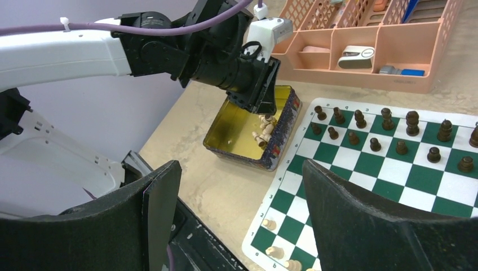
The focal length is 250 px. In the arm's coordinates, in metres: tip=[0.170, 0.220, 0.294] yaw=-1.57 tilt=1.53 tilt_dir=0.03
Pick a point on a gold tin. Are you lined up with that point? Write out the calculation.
Gold tin: pixel (229, 141)
Going straight down, the gripper lands at: (348, 249)
Error right in the image ≈ -0.209 m
Error up in the image ≈ 0.259 m
Image right, in the arm's axes = (cos(yaw), sin(yaw)) = (cos(-1.57), sin(-1.57)) = (0.001, -1.000)
Image up, in the arm's axes = (-sin(yaw), cos(yaw)) = (1.000, 0.001)
Move = error right × image right + error up × image up = -0.209 × (0.001, -1.000) + 0.259 × (1.000, 0.001) = (0.259, 0.209) m
Goal = tip + move = (0.170, 0.220) + (0.259, 0.209) = (0.429, 0.429) m
Distance to move = √(0.259² + 0.209²) = 0.333 m
Lined up (within 0.02 m)? 0.333 ≥ 0.02, so no
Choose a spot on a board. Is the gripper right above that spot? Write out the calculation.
Board: pixel (424, 184)
Going straight down, the gripper lands at: (348, 249)
Error right in the image ≈ 0.119 m
Error up in the image ≈ 0.069 m
Image right, in the arm's axes = (cos(yaw), sin(yaw)) = (cos(-1.57), sin(-1.57)) = (0.001, -1.000)
Image up, in the arm's axes = (-sin(yaw), cos(yaw)) = (1.000, 0.001)
Move = error right × image right + error up × image up = 0.119 × (0.001, -1.000) + 0.069 × (1.000, 0.001) = (0.069, -0.119) m
Goal = tip + move = (0.170, 0.220) + (0.069, -0.119) = (0.239, 0.101) m
Distance to move = √(0.069² + (-0.119)²) = 0.138 m
Lined up (within 0.02 m)? 0.138 ≥ 0.02, so no
